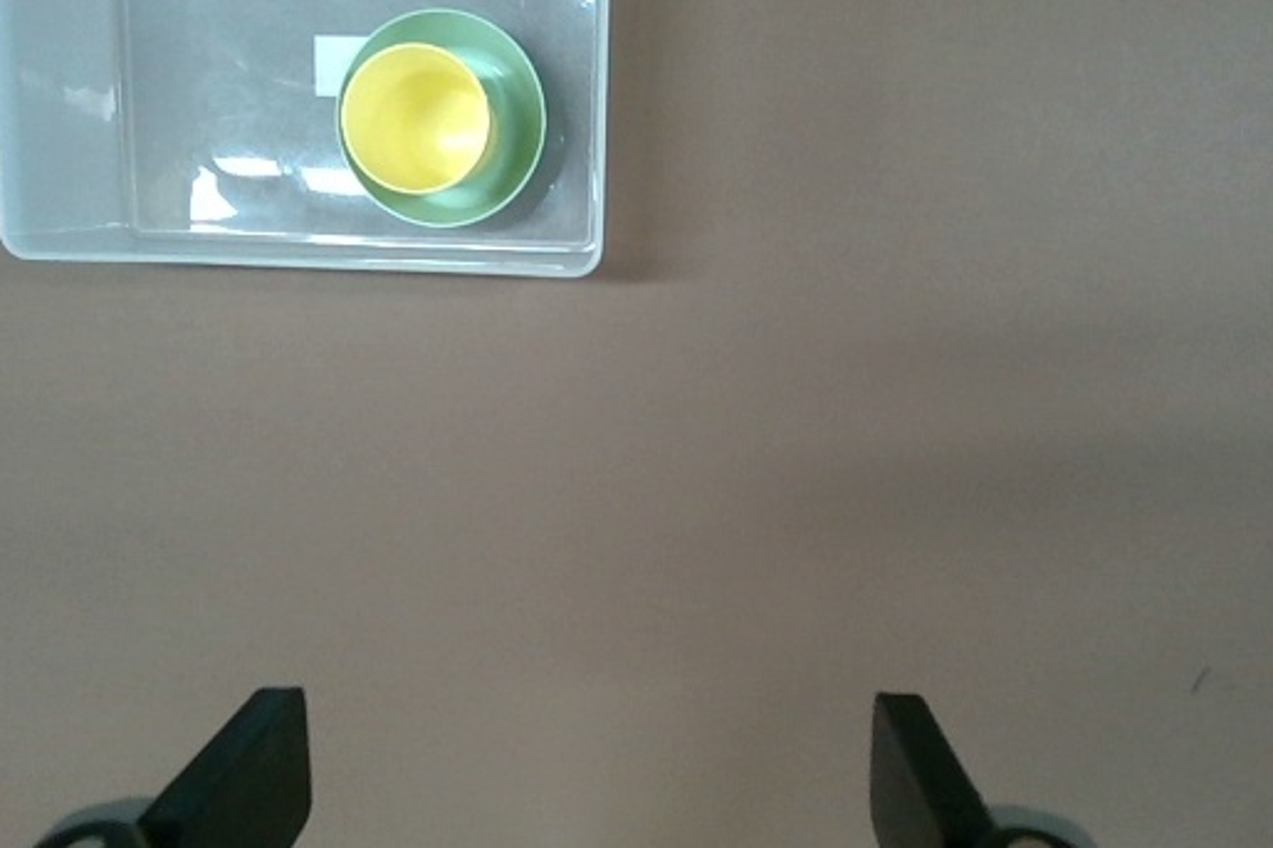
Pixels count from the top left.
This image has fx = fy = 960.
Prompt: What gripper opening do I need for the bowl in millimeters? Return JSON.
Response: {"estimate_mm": 110}

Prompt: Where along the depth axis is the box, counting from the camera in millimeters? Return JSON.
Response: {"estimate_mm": 535}

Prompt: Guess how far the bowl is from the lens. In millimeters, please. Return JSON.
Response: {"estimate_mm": 525}

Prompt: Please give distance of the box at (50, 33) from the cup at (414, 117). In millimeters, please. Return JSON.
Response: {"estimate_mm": 221}

